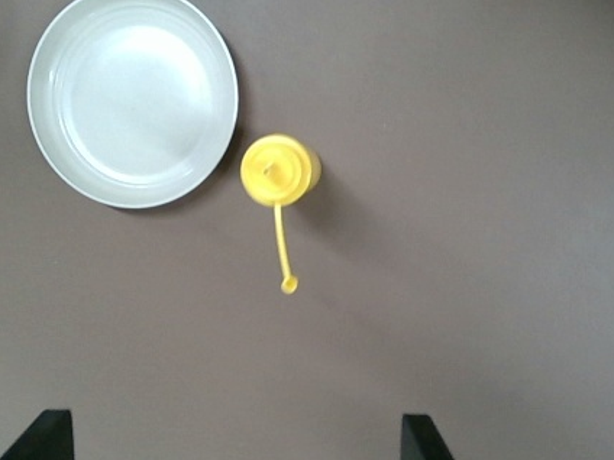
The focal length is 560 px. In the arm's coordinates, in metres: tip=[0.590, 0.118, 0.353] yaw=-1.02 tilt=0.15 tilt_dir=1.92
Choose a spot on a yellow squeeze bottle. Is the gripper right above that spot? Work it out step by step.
Yellow squeeze bottle: at (280, 169)
Spot straight below the gripper: (319, 252)
Error right in the image ≈ -0.016 m
Error up in the image ≈ 0.075 m
Image right, in the arm's axes = (cos(yaw), sin(yaw)) = (cos(-1.02), sin(-1.02)) = (0.523, -0.852)
Image up, in the arm's axes = (-sin(yaw), cos(yaw)) = (0.852, 0.523)
Move = error right × image right + error up × image up = -0.016 × (0.523, -0.852) + 0.075 × (0.852, 0.523) = (0.056, 0.053) m
New position = tip + move = (0.590, 0.118) + (0.056, 0.053) = (0.646, 0.171) m
Length of the move = √(0.056² + 0.053²) = 0.077 m
Lined up (within 0.02 m)? 0.077 ≥ 0.02, so no
